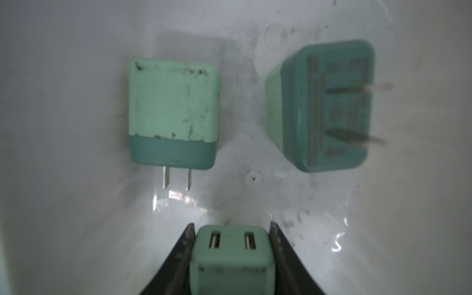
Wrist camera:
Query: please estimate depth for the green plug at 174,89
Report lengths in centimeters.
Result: 7.3 cm
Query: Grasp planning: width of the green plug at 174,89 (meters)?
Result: 0.041 m
